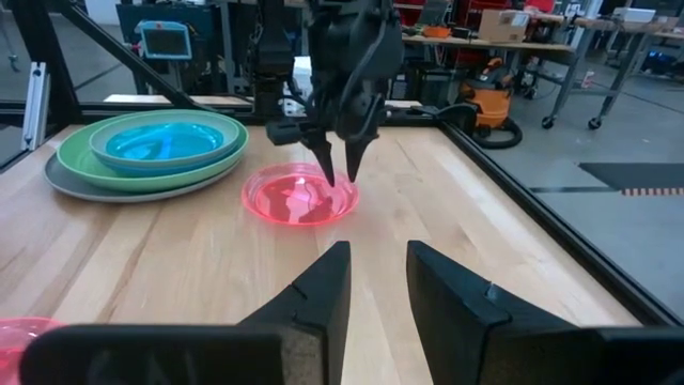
In the approach direction, what's the distance between the fingertips and the pink translucent plate at pixel [291, 197]? Round it. Spell it out.
fourteen inches

Say whether the arm needs to shift left or right to align with the pink translucent plate at pixel [291, 197].
left

